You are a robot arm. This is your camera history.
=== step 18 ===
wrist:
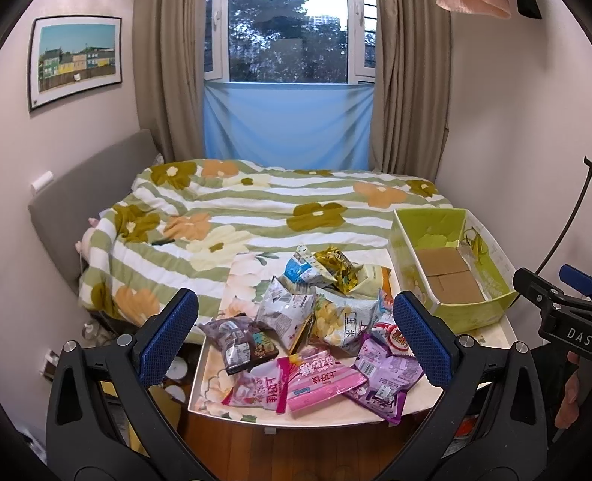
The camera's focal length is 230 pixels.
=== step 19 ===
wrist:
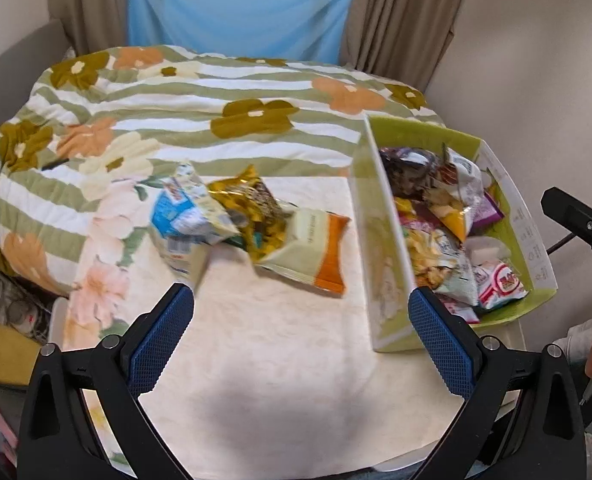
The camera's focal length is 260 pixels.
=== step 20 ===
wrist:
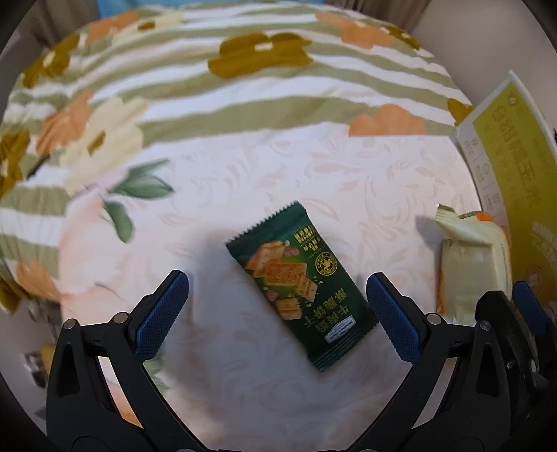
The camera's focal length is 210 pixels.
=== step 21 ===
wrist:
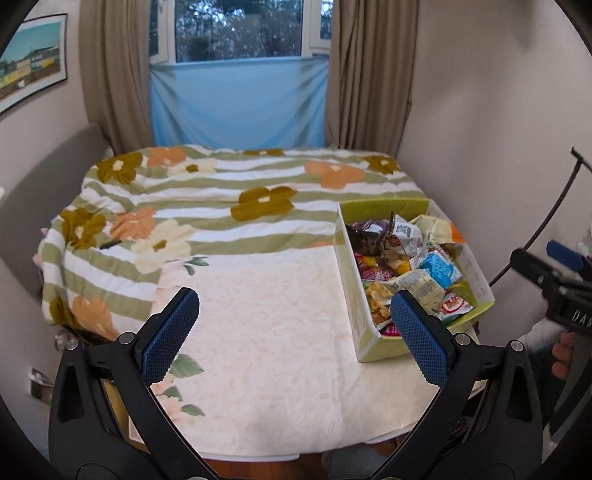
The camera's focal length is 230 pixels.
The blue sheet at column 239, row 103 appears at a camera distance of 53.9in.
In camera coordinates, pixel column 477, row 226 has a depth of 32.4in.
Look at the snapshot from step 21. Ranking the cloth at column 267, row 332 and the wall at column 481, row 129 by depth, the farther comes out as the wall.
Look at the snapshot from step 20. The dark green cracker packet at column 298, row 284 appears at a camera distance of 4.7in.
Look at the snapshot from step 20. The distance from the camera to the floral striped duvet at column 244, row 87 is 15.4in.
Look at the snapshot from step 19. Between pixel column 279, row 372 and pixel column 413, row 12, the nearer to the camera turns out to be pixel column 279, row 372.
